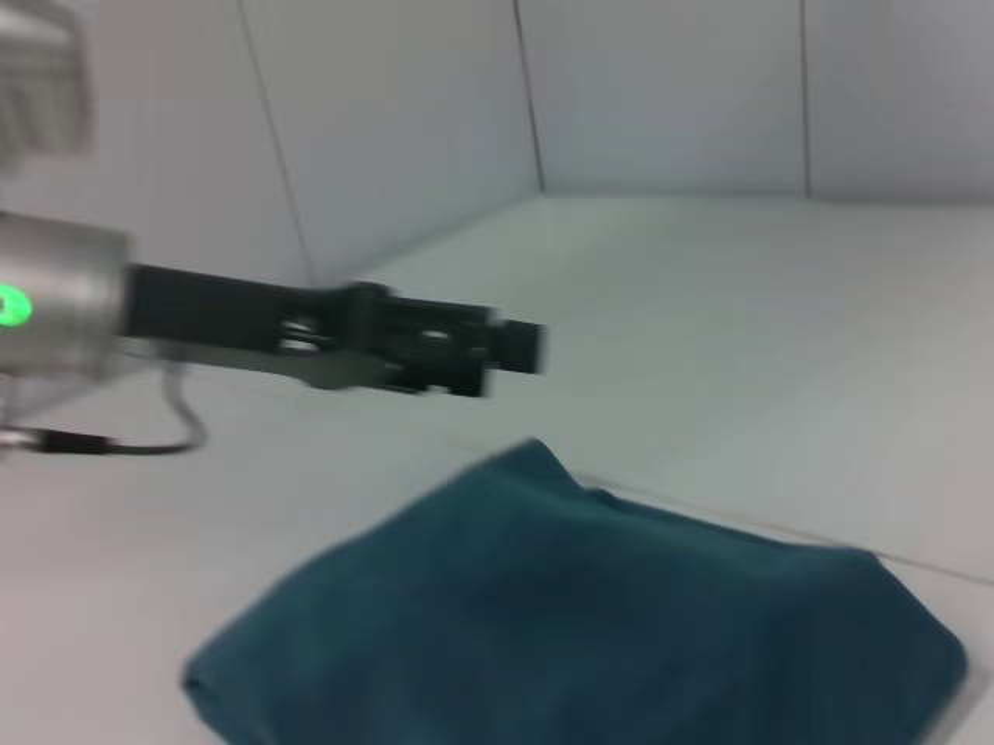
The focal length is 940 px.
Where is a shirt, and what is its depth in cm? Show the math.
Pixel: (590, 623)
Endpoints: (269, 592), (909, 592)
Size in pixels = 909 - 269 = 640 px
True size: about 31.6 cm
Distance = focal length * true size / size in pixels = 940 * 31.6 / 640 = 46.4 cm
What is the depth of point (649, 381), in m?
0.680
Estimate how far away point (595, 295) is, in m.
0.878
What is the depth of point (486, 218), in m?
1.241
